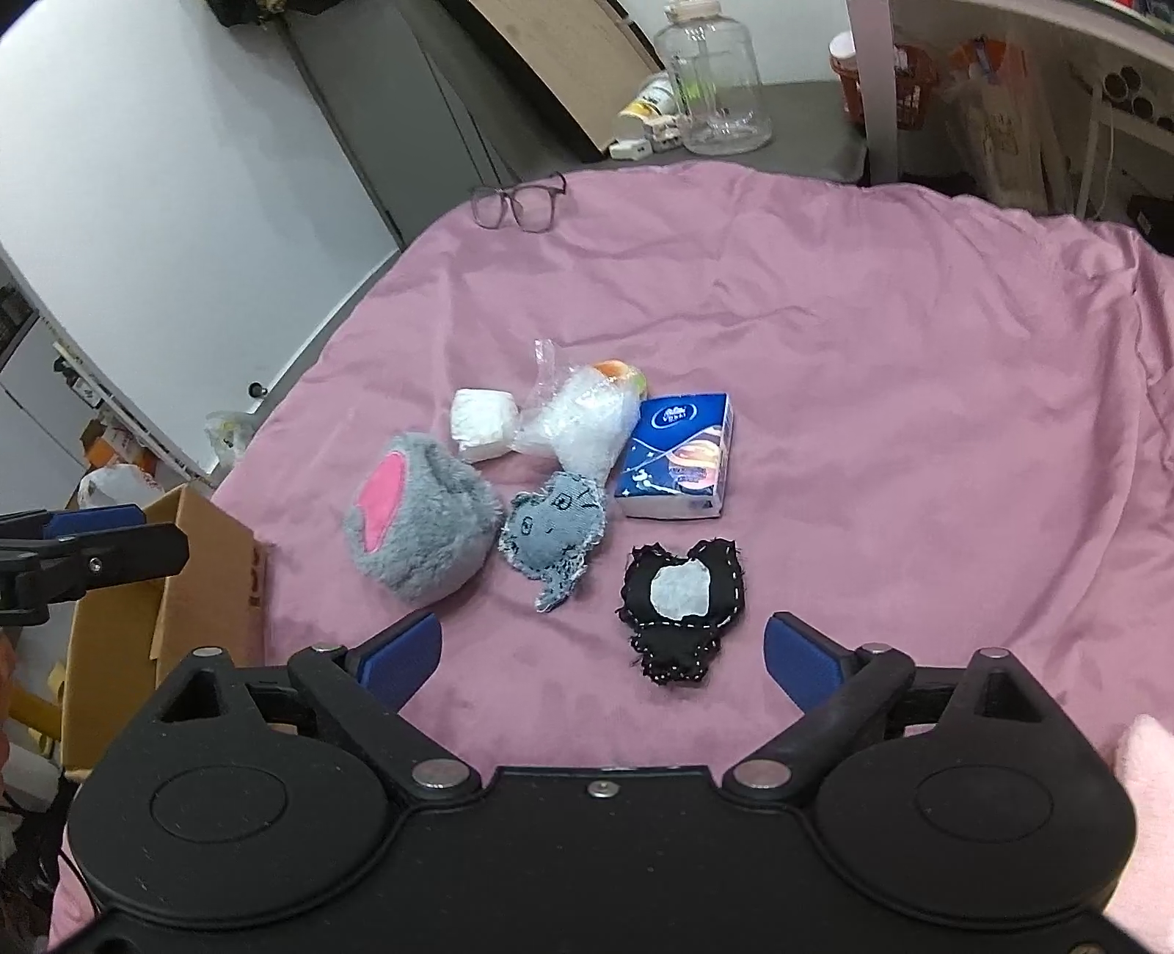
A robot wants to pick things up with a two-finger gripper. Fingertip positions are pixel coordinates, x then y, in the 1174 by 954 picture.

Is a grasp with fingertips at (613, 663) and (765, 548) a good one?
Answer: Yes

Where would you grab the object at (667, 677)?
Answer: [[608, 647], [768, 572]]

